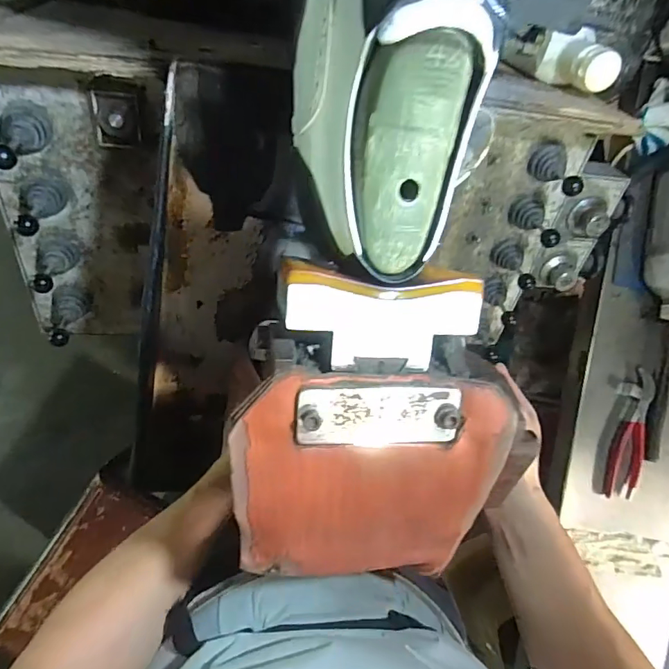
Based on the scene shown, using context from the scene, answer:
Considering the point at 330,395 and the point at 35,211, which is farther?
the point at 35,211

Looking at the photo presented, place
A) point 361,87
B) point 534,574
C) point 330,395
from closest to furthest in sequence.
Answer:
point 361,87, point 330,395, point 534,574

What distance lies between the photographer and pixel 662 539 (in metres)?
0.762

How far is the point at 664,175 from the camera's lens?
744 mm

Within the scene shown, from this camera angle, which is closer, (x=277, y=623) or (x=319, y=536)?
(x=319, y=536)

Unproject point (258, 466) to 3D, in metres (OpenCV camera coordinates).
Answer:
(-0.038, 0.067, 0.236)

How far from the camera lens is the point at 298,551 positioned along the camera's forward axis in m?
0.275

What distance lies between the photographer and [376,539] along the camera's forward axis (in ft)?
0.923

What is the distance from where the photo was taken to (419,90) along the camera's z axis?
0.633 ft

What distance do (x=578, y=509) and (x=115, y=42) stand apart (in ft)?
2.736

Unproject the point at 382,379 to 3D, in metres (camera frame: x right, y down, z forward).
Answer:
(0.024, 0.023, 0.239)

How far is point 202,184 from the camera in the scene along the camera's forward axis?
441 mm

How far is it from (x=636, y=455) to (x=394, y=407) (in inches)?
26.77

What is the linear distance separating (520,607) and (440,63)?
41.4cm

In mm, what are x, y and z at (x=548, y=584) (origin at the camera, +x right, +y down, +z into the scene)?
(176, 205, 388)

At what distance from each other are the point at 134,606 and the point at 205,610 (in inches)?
2.19

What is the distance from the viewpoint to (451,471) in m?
0.257

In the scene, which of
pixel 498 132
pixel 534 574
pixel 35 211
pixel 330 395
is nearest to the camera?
pixel 330 395

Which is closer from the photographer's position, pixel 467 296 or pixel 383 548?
pixel 467 296

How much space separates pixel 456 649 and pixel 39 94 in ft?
1.975

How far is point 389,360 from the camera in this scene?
0.808ft

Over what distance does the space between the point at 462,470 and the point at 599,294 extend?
1.989 ft

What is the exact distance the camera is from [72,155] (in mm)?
494
